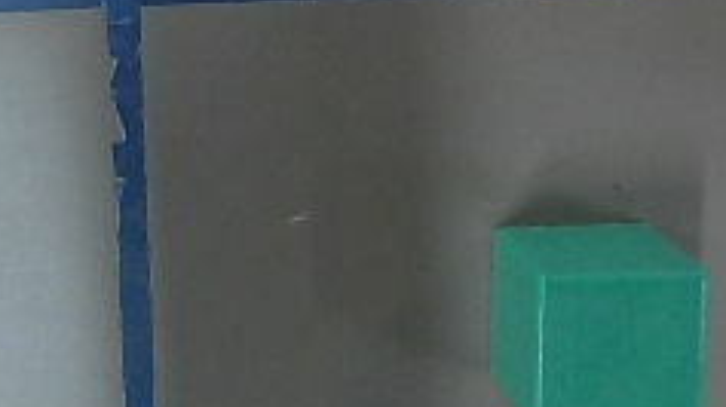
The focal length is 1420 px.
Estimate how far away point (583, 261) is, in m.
0.411
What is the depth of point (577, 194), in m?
0.444
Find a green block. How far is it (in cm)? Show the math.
Location: (598, 304)
Opposite edges: (494, 330), (703, 330)
Size in pixels = 703 − 494 = 209 px
Actual size ≈ 6.1 cm
Distance from the camera = focal length × actual size / size in pixels = 1420 × 6.1 / 209 = 41.4 cm
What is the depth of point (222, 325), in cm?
44.9
